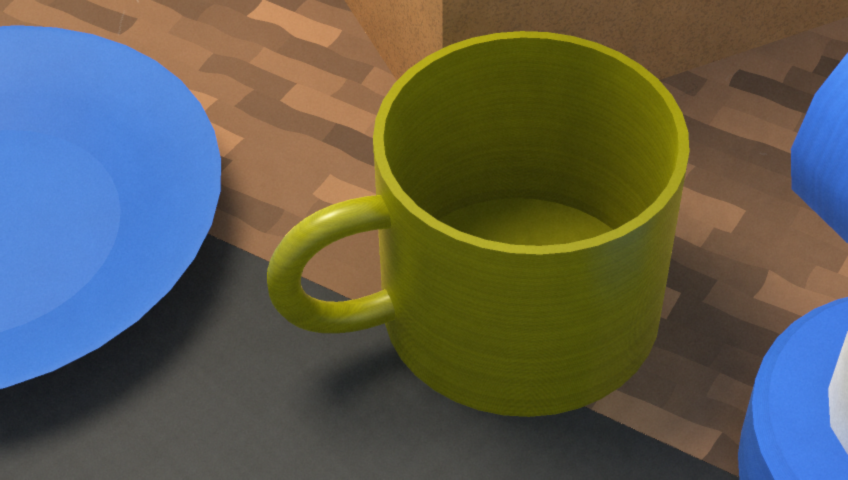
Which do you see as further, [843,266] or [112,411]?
[843,266]

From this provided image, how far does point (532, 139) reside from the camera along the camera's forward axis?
0.47 m

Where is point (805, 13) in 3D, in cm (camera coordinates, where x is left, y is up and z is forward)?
(-14.5, 8.6, 55.0)

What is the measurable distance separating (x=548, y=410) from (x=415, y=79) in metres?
0.11

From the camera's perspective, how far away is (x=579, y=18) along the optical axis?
1.637 feet

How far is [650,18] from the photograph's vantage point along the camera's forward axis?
515 mm

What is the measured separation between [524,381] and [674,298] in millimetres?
71

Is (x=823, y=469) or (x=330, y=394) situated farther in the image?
(x=330, y=394)

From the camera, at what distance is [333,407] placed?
1.463 ft

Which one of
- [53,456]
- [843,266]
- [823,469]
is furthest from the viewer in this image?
[843,266]

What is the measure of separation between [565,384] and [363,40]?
0.19m

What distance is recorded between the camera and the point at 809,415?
1.310 feet

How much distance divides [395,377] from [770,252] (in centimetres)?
13.5

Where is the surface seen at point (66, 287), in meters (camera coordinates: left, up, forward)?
(0.117, -0.016, 0.474)

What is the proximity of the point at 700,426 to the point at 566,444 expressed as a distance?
4.1 centimetres

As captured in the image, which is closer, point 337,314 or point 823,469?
point 823,469

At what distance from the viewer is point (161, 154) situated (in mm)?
501

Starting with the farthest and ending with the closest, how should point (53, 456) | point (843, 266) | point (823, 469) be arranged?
point (843, 266) > point (53, 456) > point (823, 469)

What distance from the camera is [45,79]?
52.7cm

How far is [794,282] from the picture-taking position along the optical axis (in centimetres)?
47.6

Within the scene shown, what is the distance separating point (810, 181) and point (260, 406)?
18.8 cm

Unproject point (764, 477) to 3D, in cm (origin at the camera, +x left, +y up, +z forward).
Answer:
(-9.4, -6.5, 39.8)

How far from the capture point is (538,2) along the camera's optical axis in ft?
1.59
